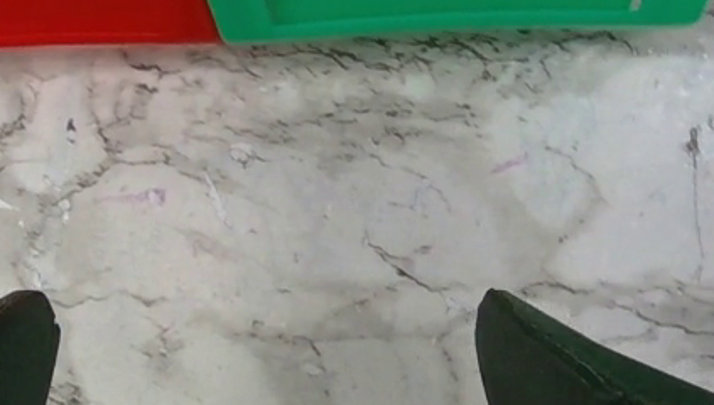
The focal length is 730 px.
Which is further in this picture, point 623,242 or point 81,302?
point 81,302

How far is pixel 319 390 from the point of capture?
24.0 cm

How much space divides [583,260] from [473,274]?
32 mm

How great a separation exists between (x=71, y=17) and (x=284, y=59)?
65mm

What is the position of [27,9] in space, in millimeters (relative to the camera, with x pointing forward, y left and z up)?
(196, 92, 54)

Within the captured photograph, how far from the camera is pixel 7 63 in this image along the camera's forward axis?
24.3 cm

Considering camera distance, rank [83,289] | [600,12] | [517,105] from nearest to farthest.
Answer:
[600,12] → [517,105] → [83,289]

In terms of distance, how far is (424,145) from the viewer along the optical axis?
0.741ft

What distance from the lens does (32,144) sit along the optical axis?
0.805 ft

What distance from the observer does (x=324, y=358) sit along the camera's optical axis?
0.238 metres

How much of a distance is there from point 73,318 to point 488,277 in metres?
0.143

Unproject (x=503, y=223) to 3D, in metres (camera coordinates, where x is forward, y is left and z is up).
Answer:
(0.225, -0.043, -0.006)

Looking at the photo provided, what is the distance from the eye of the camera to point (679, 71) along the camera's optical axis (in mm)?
213

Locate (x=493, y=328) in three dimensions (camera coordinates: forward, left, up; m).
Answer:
(0.139, -0.025, -0.023)

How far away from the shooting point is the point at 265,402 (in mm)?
243

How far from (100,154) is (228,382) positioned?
8.9 centimetres

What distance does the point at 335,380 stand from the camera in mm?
239

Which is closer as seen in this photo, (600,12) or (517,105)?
(600,12)

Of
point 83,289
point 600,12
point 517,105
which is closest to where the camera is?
point 600,12

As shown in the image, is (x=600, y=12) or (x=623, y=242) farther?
(x=623, y=242)

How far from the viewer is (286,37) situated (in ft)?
0.641

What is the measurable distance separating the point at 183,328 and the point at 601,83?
0.153 metres

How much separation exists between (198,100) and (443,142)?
79 mm
